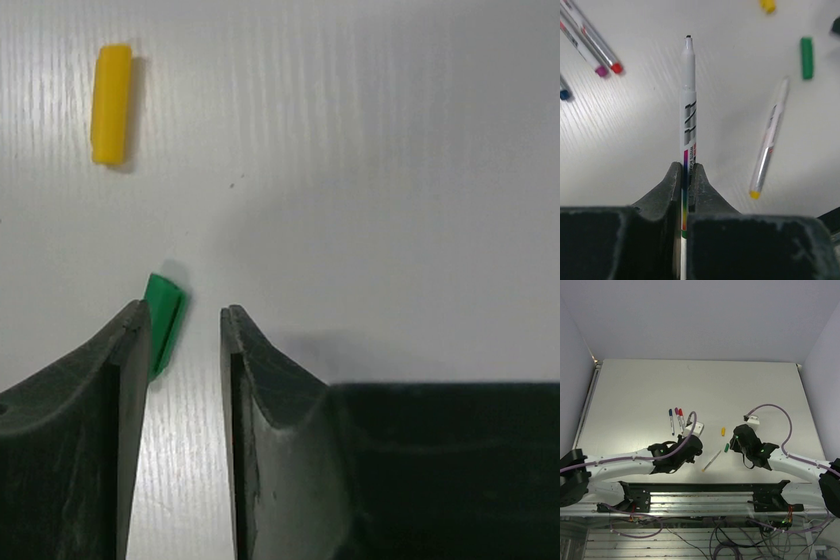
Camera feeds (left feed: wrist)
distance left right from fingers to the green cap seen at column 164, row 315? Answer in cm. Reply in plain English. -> About 1.1 cm left.
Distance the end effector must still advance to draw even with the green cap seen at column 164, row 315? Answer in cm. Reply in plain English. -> About 1.7 cm, forward only.
